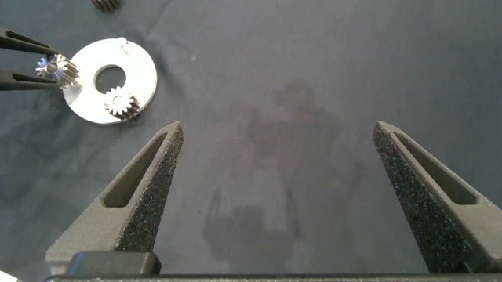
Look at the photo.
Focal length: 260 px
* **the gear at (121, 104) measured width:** 0.051 meters
